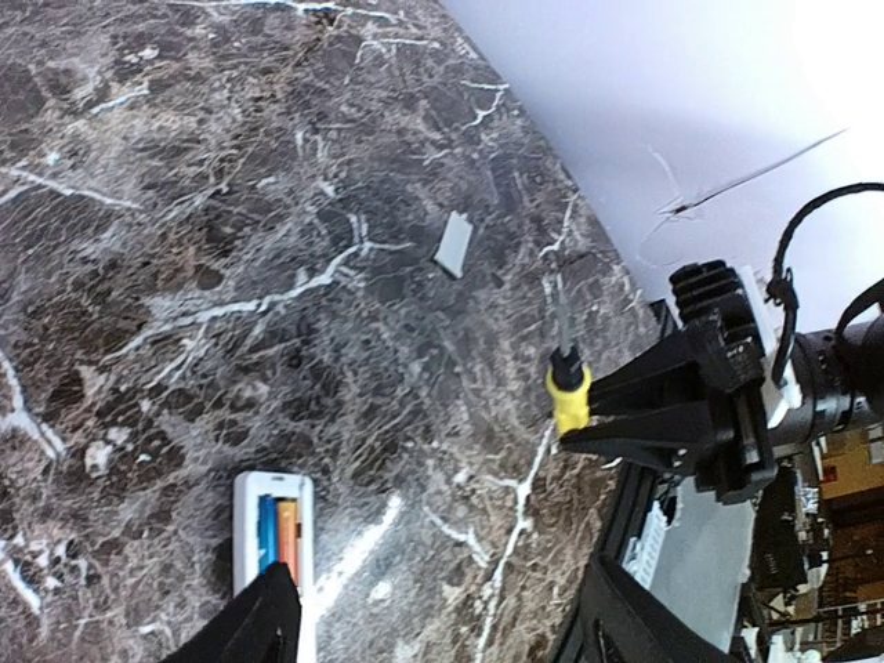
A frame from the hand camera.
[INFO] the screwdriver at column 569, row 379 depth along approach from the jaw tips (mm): 110
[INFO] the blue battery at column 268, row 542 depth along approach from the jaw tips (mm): 79
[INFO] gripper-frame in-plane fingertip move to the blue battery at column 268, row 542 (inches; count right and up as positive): -3, -3
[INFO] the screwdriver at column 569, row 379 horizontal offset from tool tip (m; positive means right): +0.06
